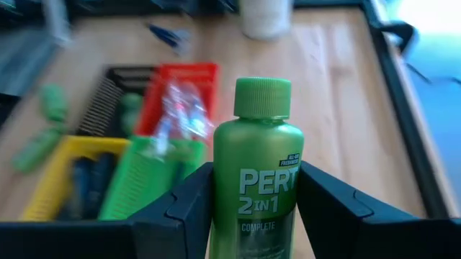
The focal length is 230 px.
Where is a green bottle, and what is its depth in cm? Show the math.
Location: (258, 144)
Endpoints: (214, 167), (297, 170)
Apparent size = √((297 − 214)² + (170 − 167)²) = 83 px
True size ≈ 3.2 cm
Distance from the camera = focal length × true size / apparent size = 230 × 3.2 / 83 = 8.9 cm
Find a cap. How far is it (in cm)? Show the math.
Location: (263, 93)
Endpoints: (235, 97), (290, 98)
Apparent size = √((290 − 235)² + (98 − 97)²) = 55 px
True size ≈ 2.1 cm
Distance from the camera = focal length × true size / apparent size = 230 × 2.1 / 55 = 8.8 cm
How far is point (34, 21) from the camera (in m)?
0.653
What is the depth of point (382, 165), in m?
0.346
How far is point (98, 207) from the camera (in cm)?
32.4
